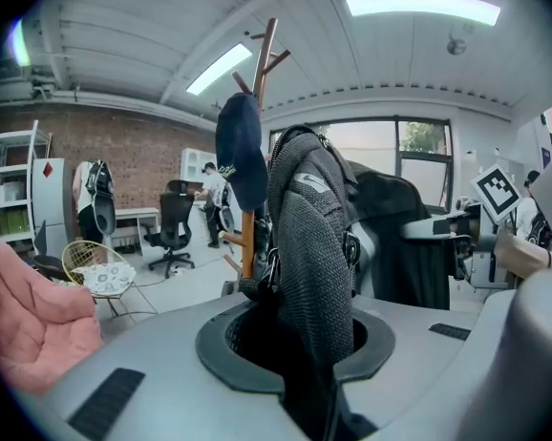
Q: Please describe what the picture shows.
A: The picture shows a wide-angle view of a room with a brick wall, in which a dark blue cap and dark garments hang around a wooden coat rack, with chairs, shelves and people in the background.
Q: I need to know which of the dark blue cap located at <239, 150> and the spot at pixel <329, 121> is farther from the camera.
A: spot at pixel <329, 121>
Q: Give the 3D distance separating the dark blue cap located at <239, 150> and the spot at pixel <346, 113>. (Unit: m) Just the number.
A: 2.72
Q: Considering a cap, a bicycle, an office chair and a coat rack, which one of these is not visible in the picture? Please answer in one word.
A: Bicycle
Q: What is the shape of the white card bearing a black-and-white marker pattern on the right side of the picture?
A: Square
Q: Need the closer of the spot at pixel <207, 288> and the spot at pixel <341, 149> to the camera.
A: spot at pixel <207, 288>
